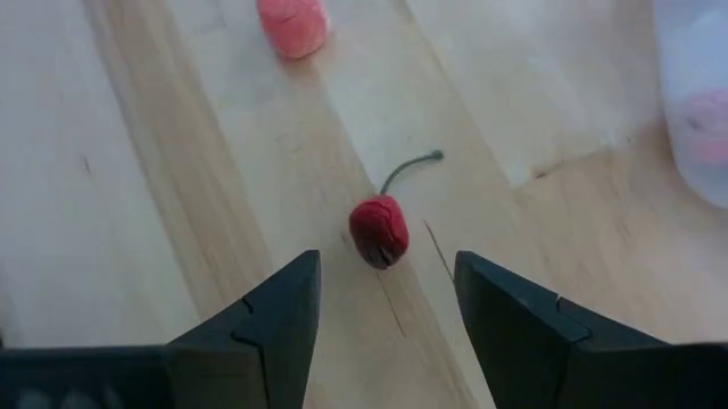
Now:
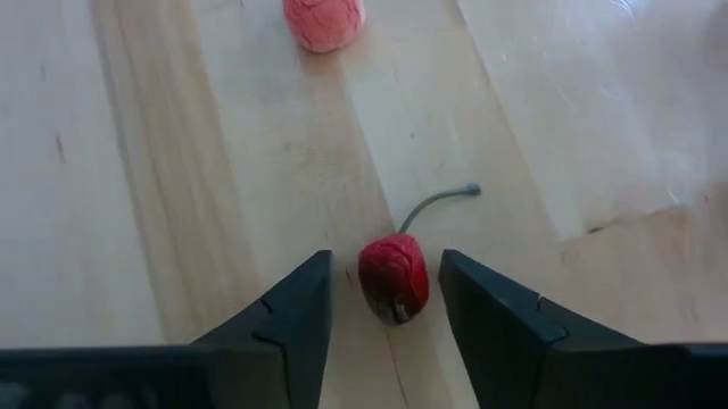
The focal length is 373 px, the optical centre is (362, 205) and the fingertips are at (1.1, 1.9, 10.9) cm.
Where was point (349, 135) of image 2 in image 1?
[330, 123]
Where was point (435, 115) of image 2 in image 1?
[398, 98]
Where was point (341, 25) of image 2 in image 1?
[311, 33]
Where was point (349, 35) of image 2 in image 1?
[319, 41]
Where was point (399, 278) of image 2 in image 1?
[383, 229]
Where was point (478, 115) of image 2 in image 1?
[433, 95]
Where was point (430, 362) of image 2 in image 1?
[415, 290]
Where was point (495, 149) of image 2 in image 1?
[451, 120]
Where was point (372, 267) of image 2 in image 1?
[360, 224]
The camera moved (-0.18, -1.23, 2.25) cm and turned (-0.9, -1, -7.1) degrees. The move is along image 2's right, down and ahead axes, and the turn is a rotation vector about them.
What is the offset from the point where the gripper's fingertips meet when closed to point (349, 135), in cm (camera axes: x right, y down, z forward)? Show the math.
Match in image 1: (330, 123)
Lens distortion: small
With the camera's turn undone = (330, 123) rotated by (0.9, 1, 7.1) degrees = (347, 114)
Shift in y = 114 - 135 = -21 px
Pixels from centre = 114 - 205 = -91 px
Depth = (focal length · move down - pixels from centre · move ahead) / shift = (373 · (-1.23) - (-91) · 2.25) / (-21) = (-458.79 - (-204.75)) / (-21) = -254.04 / (-21) = 12.1 cm
Right of the camera = (x - centre x) · depth / focal length = (349 - 362) · 12.1 / 373 = -0.4 cm
Down from the camera = (y - centre y) · depth / focal length = (135 - 205) · 12.1 / 373 = -2.3 cm
From the fingertips = (right, down, depth) - fingertips = (-0.4, -2.3, 12.1) - (1.1, 1.9, 10.9) = (-1.5, -4.2, 1.2) cm
Would closing now pinch that exact spot? no
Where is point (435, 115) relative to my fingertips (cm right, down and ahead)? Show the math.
Match in image 1: (398, 98)
Lens distortion: small
With the camera's turn undone = (398, 98) rotated by (0.9, 1, 7.1) degrees = (418, 97)
Shift in y = 97 - 115 = -18 px
Pixels from centre = 97 - 205 = -108 px
Depth = (focal length · move down - pixels from centre · move ahead) / shift = (373 · (-1.23) - (-108) · 2.25) / (-18) = (-458.79 - (-243)) / (-18) = -215.79 / (-18) = 12.0 cm
Right of the camera = (x - centre x) · depth / focal length = (435 - 362) · 12.0 / 373 = 2.3 cm
Down from the camera = (y - centre y) · depth / focal length = (115 - 205) · 12.0 / 373 = -2.9 cm
From the fingertips = (right, down, depth) - fingertips = (2.3, -2.9, 12.0) - (1.1, 1.9, 10.9) = (1.2, -4.8, 1.1) cm
Would closing now pinch that exact spot? no
